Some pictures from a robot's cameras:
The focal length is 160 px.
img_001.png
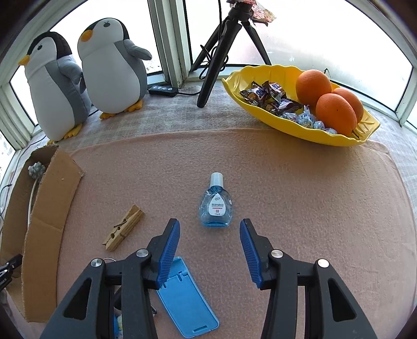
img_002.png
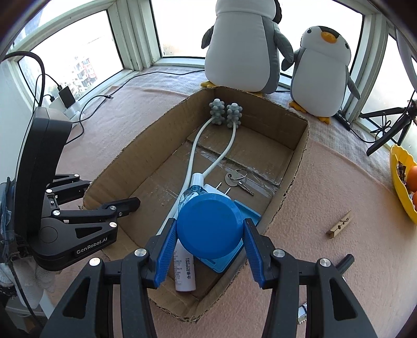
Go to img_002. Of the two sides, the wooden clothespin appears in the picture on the right.
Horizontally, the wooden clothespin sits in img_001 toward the left.
